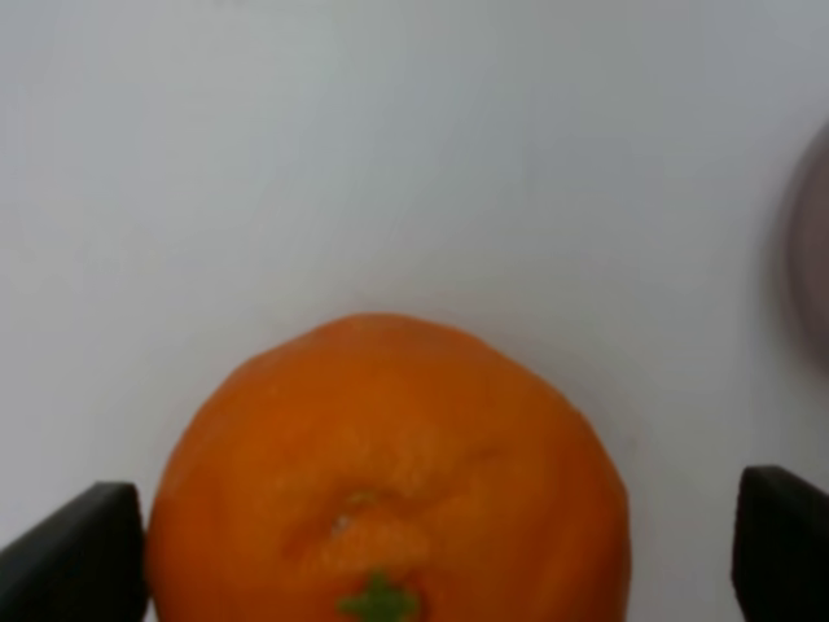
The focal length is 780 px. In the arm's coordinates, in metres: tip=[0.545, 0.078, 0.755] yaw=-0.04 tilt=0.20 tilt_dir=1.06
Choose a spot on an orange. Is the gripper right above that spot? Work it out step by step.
Orange: pixel (390, 468)
Going straight down, the gripper lands at: (443, 516)
Error right in the image ≈ -0.009 m
Error up in the image ≈ 0.017 m
Image right, in the arm's axes = (cos(yaw), sin(yaw)) = (cos(-0.04), sin(-0.04)) = (0.999, -0.040)
Image up, in the arm's axes = (-sin(yaw), cos(yaw)) = (0.040, 0.999)
Move = error right · image right + error up · image up = -0.009 · (0.999, -0.040) + 0.017 · (0.040, 0.999) = (-0.008, 0.017) m
New position = tip + move = (0.545, 0.078) + (-0.008, 0.017) = (0.537, 0.095) m
Length of the move = √((-0.008)² + 0.017²) = 0.019 m
Lined up (within 0.02 m)? 0.019 < 0.02, so yes
